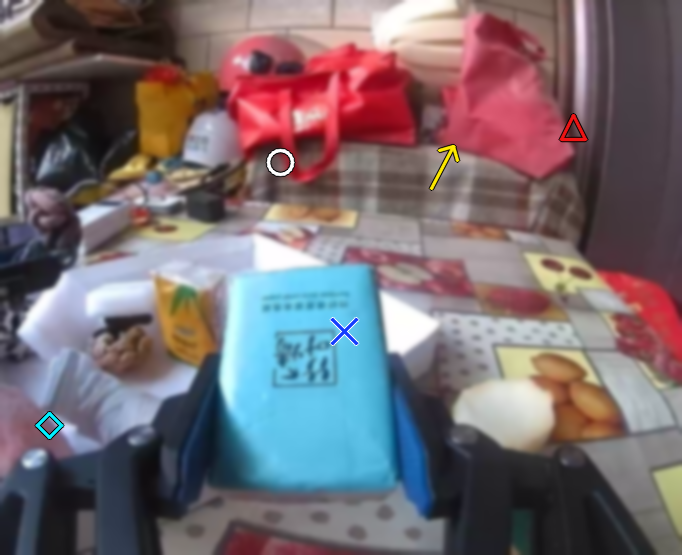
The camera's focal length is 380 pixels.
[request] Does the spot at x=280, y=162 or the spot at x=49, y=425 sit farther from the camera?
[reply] the spot at x=280, y=162
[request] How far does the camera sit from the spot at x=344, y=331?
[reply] 11.0cm
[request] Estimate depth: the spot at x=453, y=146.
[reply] 75.8cm
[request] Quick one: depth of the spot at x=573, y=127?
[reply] 72.1cm
